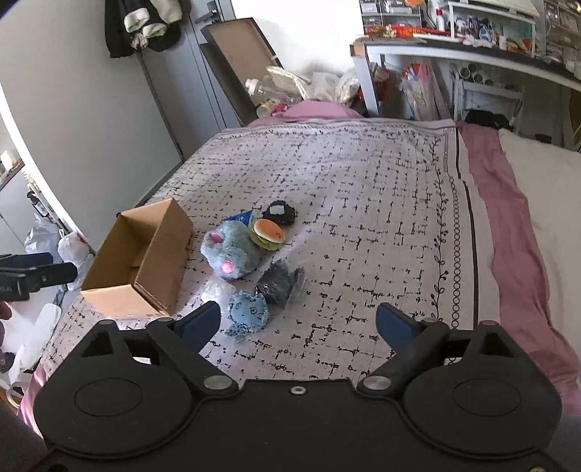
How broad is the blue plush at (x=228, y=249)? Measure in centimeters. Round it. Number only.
7
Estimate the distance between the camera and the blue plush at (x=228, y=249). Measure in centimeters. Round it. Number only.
37
